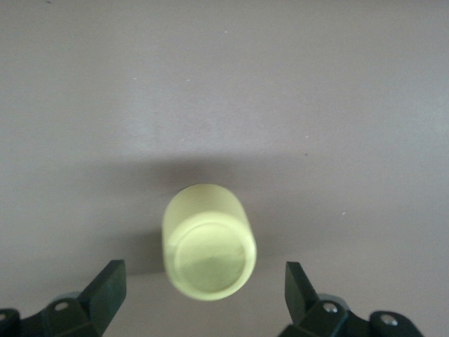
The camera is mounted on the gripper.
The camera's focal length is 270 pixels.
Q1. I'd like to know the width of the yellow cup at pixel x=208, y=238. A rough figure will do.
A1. about 2 inches

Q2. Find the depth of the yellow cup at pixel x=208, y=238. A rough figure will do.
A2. about 7 inches

